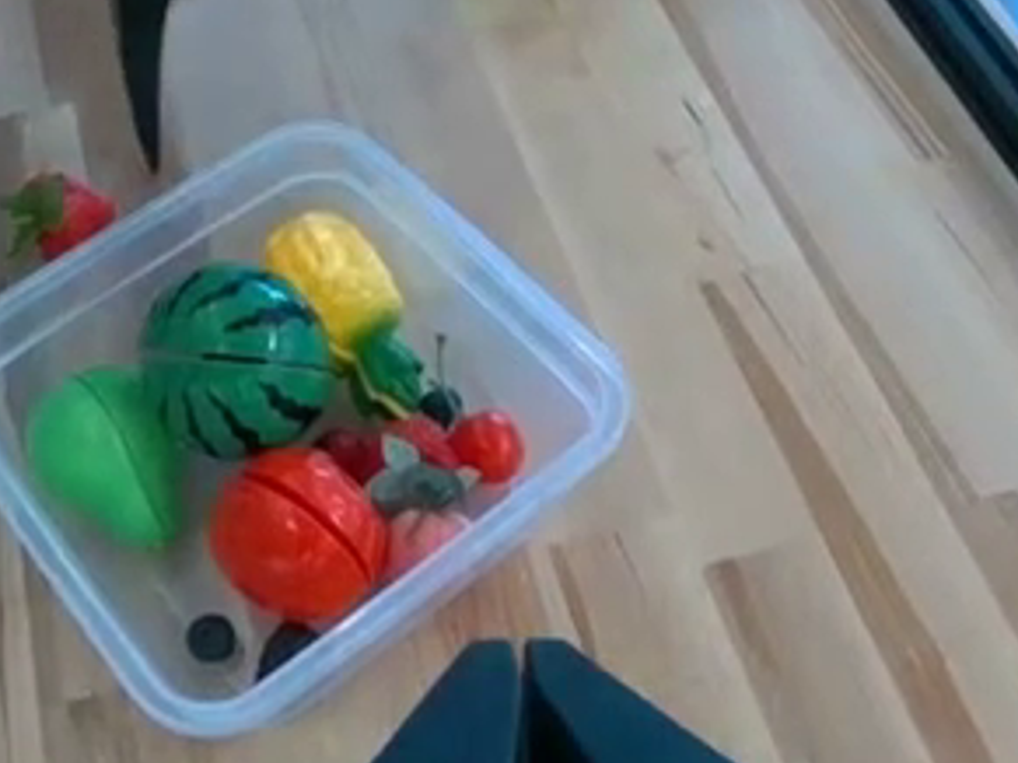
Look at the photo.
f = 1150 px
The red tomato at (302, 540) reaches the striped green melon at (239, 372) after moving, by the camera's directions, 2.1 centimetres left, 5.2 centimetres up and 1.6 centimetres forward.
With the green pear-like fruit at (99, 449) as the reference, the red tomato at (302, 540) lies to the right in the picture.
